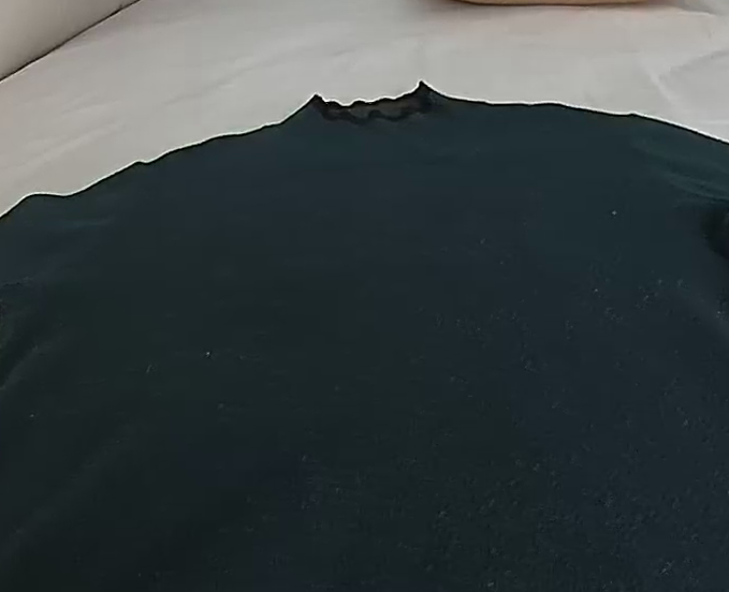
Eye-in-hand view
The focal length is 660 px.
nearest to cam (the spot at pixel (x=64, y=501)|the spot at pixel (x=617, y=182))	the spot at pixel (x=64, y=501)
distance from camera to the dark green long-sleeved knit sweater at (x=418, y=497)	0.176m
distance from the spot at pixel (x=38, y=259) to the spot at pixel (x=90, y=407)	0.193m
